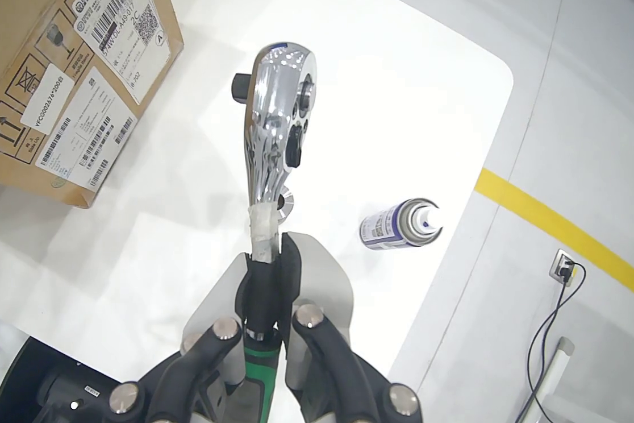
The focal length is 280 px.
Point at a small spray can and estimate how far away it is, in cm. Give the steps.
Pixel: (399, 224)
Edges: (397, 204), (402, 248)
Apparent size = √((402 - 397)² + (248 - 204)²) = 44 px
Actual size ≈ 4.2 cm
Distance from the camera = focal length · actual size / apparent size = 280 · 4.2 / 44 = 26.7 cm
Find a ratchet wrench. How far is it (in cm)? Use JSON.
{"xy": [277, 128], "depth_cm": 10.2}
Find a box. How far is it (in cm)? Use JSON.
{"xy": [45, 71], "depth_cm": 18.8}
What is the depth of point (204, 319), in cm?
9.1
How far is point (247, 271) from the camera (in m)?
0.11
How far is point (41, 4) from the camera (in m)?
0.16
